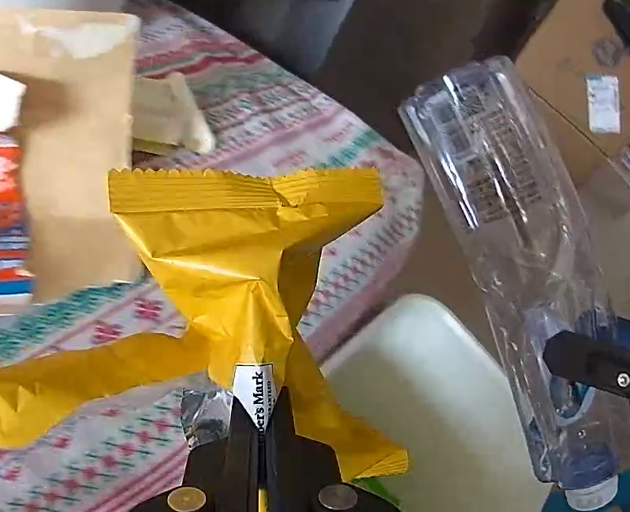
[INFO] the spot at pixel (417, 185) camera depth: 16 inches.
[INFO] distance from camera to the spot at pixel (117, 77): 11 inches.
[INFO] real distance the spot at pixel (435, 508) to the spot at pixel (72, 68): 19 inches.
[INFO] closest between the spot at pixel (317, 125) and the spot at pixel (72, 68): The spot at pixel (72, 68).
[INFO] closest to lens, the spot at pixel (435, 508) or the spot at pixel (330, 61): The spot at pixel (435, 508).
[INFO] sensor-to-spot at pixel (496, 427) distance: 17 inches.
